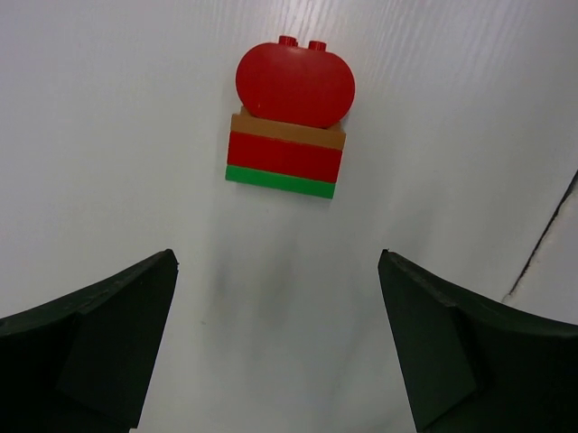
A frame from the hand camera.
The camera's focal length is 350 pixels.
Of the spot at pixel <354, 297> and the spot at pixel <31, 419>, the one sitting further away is the spot at pixel <354, 297>.
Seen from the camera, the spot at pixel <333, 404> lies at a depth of 29.5 cm.
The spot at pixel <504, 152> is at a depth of 21.7 cm.
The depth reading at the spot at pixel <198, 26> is 20.7 cm.
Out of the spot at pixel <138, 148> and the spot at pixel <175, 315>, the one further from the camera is the spot at pixel <175, 315>.
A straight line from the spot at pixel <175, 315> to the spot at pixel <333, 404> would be 15.1 cm long.
